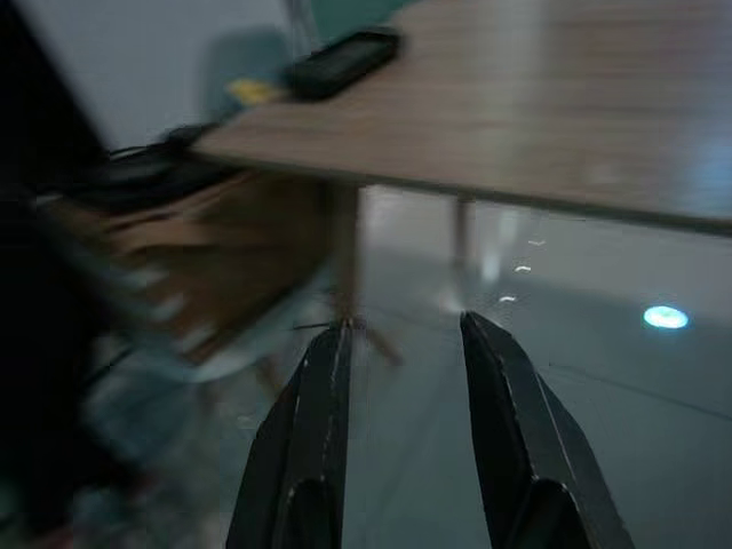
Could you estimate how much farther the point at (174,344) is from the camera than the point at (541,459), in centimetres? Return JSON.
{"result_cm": 70.9}
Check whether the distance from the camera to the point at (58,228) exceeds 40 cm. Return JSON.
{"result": true}
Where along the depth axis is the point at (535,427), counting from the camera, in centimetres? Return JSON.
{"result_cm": 7.3}
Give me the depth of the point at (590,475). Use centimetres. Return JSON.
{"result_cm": 6.7}
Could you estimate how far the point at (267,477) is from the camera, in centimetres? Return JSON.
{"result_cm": 6.8}
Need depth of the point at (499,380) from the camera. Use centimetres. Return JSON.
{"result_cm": 8.2}
